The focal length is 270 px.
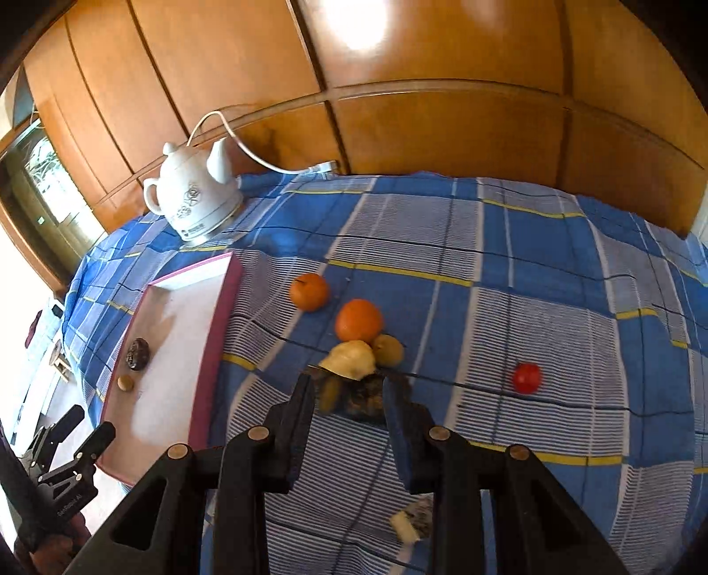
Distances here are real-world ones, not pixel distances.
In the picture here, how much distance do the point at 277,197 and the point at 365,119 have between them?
0.708ft

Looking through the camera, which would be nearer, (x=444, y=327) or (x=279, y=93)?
(x=444, y=327)

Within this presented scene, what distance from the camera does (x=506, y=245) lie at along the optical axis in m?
0.275

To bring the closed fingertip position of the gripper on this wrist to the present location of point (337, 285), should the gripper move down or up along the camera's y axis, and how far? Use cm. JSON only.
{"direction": "up", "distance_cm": 6.1}

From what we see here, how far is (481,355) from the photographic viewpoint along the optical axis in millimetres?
211

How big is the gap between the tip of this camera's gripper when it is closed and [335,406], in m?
0.080

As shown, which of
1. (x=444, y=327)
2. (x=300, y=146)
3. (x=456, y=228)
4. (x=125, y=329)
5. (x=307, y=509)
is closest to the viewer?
(x=307, y=509)

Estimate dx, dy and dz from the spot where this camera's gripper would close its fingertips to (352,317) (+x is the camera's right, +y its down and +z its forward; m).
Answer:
(0.002, -0.029, 0.098)

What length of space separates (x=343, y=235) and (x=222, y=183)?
0.256 metres

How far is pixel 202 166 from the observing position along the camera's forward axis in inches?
14.52

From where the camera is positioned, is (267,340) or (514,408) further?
(267,340)

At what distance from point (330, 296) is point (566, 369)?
0.817 feet

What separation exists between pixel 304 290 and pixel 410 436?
0.205 meters

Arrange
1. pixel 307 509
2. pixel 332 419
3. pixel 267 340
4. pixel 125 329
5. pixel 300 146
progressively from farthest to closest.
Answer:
pixel 300 146 > pixel 125 329 > pixel 267 340 > pixel 332 419 > pixel 307 509

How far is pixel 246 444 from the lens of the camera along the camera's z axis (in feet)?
0.233

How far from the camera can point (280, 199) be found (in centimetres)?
44.0

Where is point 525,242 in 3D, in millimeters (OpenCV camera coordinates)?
(214, -80, 271)

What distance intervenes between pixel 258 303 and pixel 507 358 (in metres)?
0.264

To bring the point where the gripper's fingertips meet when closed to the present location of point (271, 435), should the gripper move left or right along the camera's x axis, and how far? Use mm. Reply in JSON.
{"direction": "left", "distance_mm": 26}

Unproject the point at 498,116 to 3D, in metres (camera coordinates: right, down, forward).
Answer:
(0.227, -0.291, 0.285)

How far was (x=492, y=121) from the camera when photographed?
11.71 inches

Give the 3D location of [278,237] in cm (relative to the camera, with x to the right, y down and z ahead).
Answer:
(-10.0, -10.0, 36.6)

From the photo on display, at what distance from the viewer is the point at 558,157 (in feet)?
0.939

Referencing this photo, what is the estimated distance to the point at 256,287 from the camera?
31.7 cm

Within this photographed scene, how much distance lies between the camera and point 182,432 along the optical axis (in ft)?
0.718

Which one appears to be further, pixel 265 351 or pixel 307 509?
pixel 265 351

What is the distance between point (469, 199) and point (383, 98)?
21.2 cm
